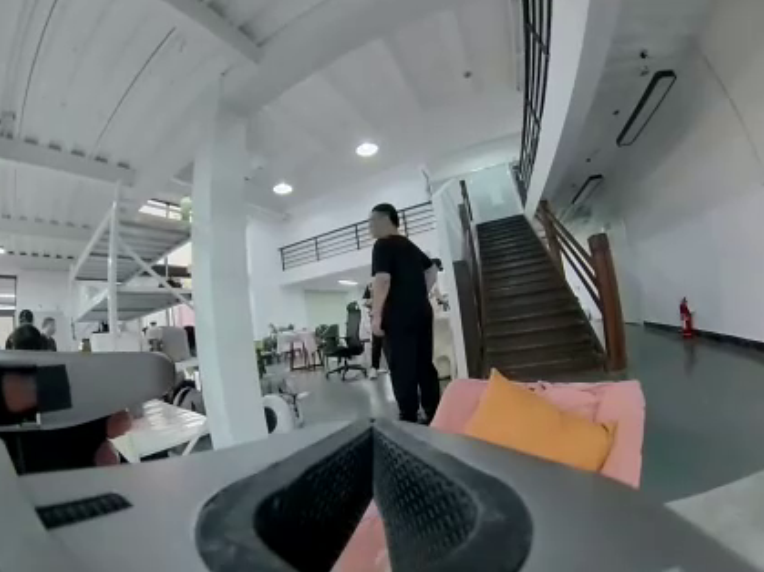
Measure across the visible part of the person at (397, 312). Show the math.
True size ~ 41.1 cm
Edge pixels: (372, 313), (430, 311)
Size in pixels = sqrt((430 - 372)**2 + (313 - 311)**2) = 58 px
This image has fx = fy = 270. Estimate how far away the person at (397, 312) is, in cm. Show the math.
Distance from the camera = focal length * true size / size in pixels = 270 * 41.1 / 58 = 191.3 cm
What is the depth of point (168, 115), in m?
1.678
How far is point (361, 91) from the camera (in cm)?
505.8
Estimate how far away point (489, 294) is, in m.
3.847
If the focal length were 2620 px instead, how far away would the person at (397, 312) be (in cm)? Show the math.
Distance from the camera = focal length * true size / size in pixels = 2620 * 41.1 / 58 = 1856.6 cm
